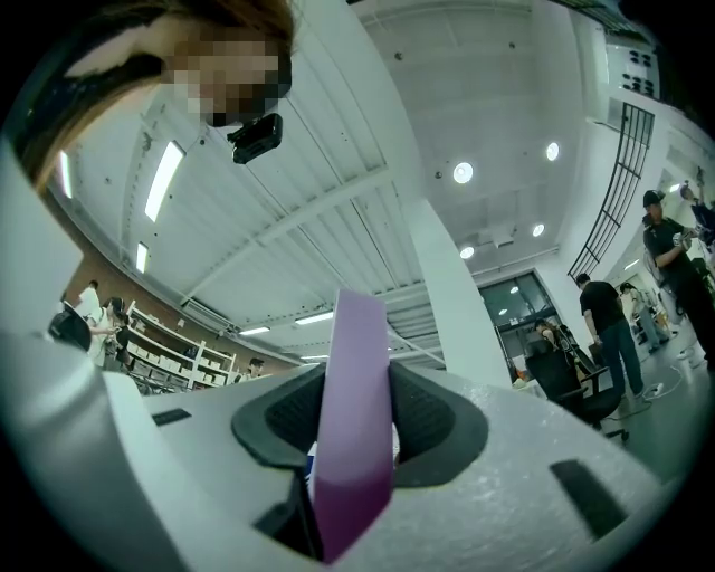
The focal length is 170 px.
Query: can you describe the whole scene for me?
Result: a gripper holds a flat purple object close to the camera, inside a large room with a high white ceiling and bright lights. there are shelves and a few people on the left, and more people plus a black office chair on the right. someone with a blurred-out face leans in at the top left.
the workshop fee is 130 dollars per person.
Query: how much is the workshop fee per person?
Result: it's 130 dollars per person.
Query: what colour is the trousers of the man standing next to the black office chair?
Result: they're blue.
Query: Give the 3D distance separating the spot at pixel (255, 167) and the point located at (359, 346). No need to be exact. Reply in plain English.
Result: The spot at pixel (255, 167) and the point located at (359, 346) sit about 203 centimetres from each other.
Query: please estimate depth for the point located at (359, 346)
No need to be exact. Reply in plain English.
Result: Along the camera's viewing axis, the point located at (359, 346) is 10 centimetres out.
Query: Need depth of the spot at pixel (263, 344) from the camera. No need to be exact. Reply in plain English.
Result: By my estimate, the spot at pixel (263, 344) is 520 centimetres from the camera.
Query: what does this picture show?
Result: it's a fisheye view from a gripper in a big indoor workspace, with several people standing or working in the background.
